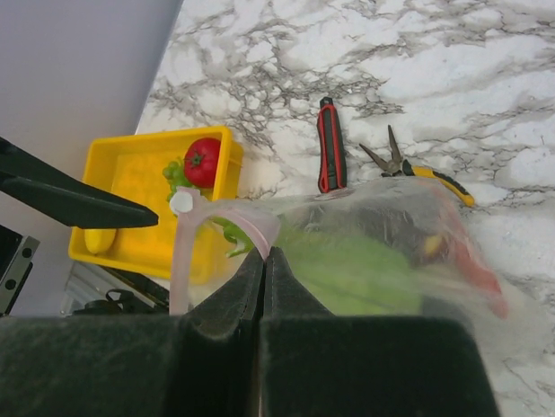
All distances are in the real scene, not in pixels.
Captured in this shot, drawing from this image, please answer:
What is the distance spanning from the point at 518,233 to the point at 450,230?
0.07 m

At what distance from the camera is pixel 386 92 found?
0.49m

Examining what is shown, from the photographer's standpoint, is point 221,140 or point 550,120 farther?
point 221,140

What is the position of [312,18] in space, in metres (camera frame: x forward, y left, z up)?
(0.579, -0.057, 0.314)

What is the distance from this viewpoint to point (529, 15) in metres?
0.41

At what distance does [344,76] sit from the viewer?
527mm

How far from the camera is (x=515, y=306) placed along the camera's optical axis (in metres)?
0.37

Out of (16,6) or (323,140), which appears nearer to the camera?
(323,140)

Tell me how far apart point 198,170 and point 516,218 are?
1.417 ft

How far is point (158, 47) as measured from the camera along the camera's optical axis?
81.1cm

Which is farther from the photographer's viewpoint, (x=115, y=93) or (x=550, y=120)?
(x=115, y=93)

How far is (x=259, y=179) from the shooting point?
57.3 centimetres

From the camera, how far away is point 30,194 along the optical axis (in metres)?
0.18

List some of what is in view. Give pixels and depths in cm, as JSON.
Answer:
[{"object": "red utility knife", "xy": [330, 144], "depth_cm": 50.0}, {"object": "red tomato", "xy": [201, 160], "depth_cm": 55.3}]

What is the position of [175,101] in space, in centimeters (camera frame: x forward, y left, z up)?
(71.7, 20.7, 21.8)

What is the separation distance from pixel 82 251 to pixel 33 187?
1.955 ft

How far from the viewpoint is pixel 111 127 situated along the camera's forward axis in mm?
772

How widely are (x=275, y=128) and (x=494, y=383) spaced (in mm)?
444
